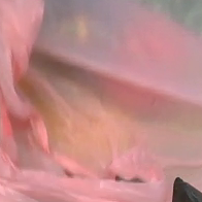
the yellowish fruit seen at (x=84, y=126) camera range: 37.0 centimeters.
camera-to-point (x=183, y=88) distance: 40.0 centimeters.
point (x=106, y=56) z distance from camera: 39.1 centimeters.
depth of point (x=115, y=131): 37.7 centimeters.
